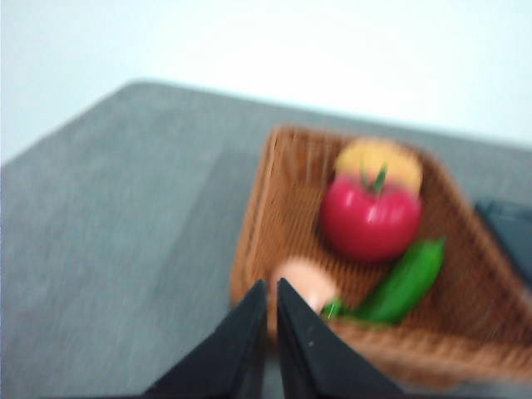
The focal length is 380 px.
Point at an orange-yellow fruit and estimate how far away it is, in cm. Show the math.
Location: (378, 160)
Opposite edges: (340, 153), (423, 173)
Size in the image = √((423 − 340)² + (173 − 153)²) = 85 px
Physical size ≈ 9.4 cm
Depth = focal length × physical size ÷ size in the image = 380 × 9.4 ÷ 85 = 42.0 cm
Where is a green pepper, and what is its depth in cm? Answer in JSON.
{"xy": [405, 280], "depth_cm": 29.1}
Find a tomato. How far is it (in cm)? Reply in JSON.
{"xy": [370, 218], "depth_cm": 32.4}
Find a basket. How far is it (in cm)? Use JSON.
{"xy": [283, 209], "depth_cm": 38.6}
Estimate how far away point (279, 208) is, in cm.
36.8
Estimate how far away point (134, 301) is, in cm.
27.9
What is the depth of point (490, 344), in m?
0.248
